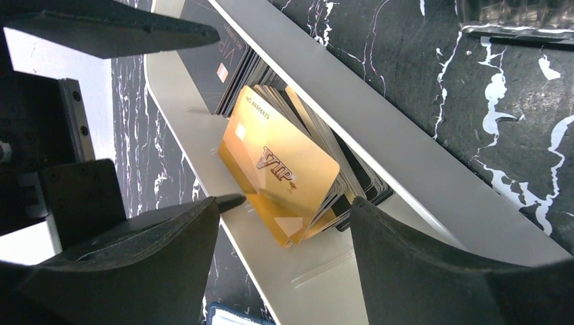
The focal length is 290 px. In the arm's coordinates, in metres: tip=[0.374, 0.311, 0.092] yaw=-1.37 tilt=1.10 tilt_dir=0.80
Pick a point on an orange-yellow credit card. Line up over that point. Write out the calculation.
Orange-yellow credit card: pixel (283, 170)
Spot straight below the gripper: (290, 197)
Gap right in the picture ≈ -0.004 m
Gap up in the picture ≈ 0.013 m
Picture right, in the arm's axes = (cos(yaw), sin(yaw)) = (cos(-1.37), sin(-1.37)) = (0.199, -0.980)
Picture up, in the arm's axes = (-sin(yaw), cos(yaw)) = (0.980, 0.199)
Move = gap right · picture right + gap up · picture up = -0.004 · (0.199, -0.980) + 0.013 · (0.980, 0.199) = (0.012, 0.007) m
Target = tip + move = (0.374, 0.311) + (0.012, 0.007) = (0.386, 0.318) m
Length of the move = √(0.012² + 0.007²) = 0.014 m
Lined up before the move (within 0.02 m)? 0.014 < 0.02, so yes
